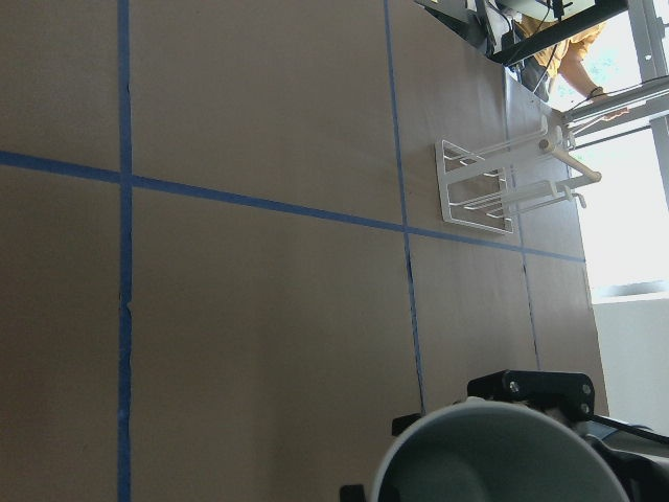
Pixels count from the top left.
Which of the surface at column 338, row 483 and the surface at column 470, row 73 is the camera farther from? the surface at column 470, row 73
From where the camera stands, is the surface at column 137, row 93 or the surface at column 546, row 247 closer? the surface at column 137, row 93
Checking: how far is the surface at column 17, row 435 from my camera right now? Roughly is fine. 32 cm
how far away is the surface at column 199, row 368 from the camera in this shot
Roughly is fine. 42 cm
